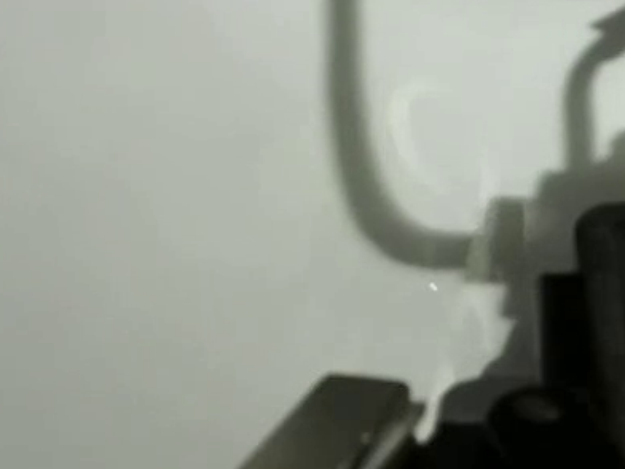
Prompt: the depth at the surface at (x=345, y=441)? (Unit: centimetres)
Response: About 11.6 centimetres from the camera.

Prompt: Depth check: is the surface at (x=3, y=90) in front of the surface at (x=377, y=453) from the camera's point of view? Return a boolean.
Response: False

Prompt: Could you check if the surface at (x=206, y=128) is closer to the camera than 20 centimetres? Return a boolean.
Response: False

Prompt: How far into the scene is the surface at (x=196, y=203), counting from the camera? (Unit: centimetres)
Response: Estimated at 27.3 centimetres.

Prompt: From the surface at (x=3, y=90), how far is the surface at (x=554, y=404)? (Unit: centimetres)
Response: It's about 22.3 centimetres.

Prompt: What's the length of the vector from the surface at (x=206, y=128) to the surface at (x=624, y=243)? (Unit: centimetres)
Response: Somewhere around 14.6 centimetres.

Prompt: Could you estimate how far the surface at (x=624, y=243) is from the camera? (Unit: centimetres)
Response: The camera is 16.4 centimetres from the surface at (x=624, y=243).

